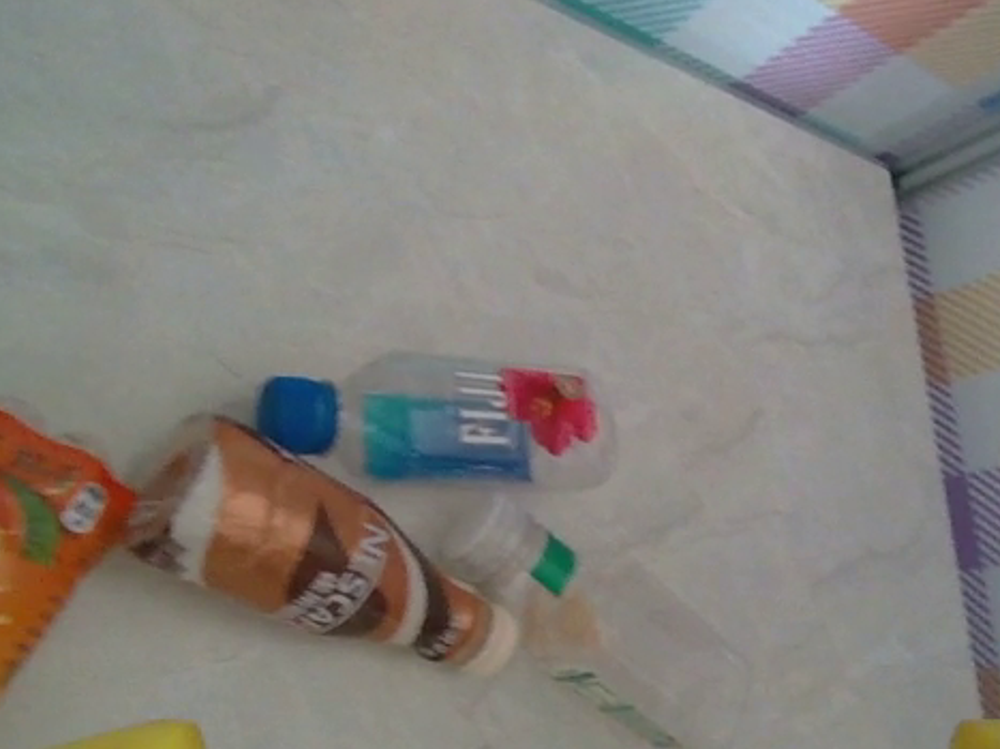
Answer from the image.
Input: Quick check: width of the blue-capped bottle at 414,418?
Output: 5.2 centimetres
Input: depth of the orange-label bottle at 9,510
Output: 23.5 centimetres
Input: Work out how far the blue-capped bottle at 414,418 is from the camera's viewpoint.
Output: 33.7 centimetres
